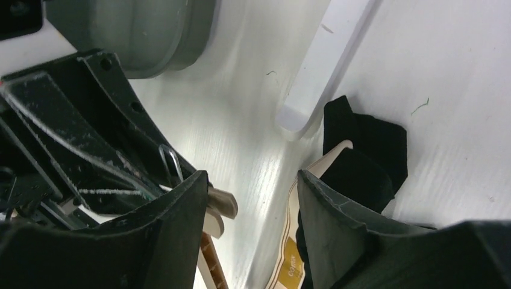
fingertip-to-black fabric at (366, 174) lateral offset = right by 8.3cm
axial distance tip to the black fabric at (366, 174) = 2.1cm
